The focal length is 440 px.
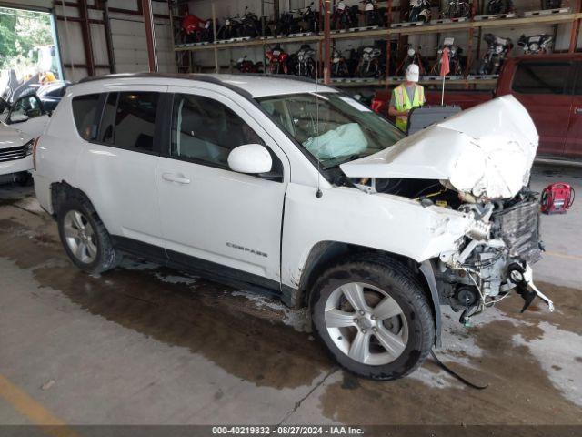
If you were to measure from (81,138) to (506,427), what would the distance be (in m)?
3.80

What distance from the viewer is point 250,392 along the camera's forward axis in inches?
103

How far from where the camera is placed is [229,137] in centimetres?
298

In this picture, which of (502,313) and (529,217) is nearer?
(529,217)

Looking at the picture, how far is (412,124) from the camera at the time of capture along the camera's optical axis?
4.49 meters

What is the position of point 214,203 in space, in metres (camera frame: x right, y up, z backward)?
(-0.52, 0.10, -2.98)

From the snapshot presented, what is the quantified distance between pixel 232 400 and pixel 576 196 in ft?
21.1

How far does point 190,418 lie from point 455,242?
1740mm

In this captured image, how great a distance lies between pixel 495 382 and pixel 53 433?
99.9 inches

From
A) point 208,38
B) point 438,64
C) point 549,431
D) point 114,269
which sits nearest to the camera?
point 549,431

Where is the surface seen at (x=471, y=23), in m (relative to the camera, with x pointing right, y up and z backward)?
(4.04, 4.37, -9.85)

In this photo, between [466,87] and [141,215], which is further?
[466,87]

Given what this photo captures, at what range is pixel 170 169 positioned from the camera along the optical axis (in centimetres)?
318

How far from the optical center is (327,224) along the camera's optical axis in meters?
2.55

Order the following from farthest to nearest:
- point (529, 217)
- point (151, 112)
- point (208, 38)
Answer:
point (208, 38) → point (151, 112) → point (529, 217)

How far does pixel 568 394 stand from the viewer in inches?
101

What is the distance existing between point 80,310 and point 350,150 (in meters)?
2.52

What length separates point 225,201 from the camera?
292 centimetres

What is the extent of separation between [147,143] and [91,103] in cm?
91

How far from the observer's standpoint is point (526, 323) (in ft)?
10.9

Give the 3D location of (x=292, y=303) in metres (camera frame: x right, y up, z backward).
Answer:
(0.01, -0.56, -2.88)

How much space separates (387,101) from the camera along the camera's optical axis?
357 inches

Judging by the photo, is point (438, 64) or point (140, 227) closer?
point (140, 227)
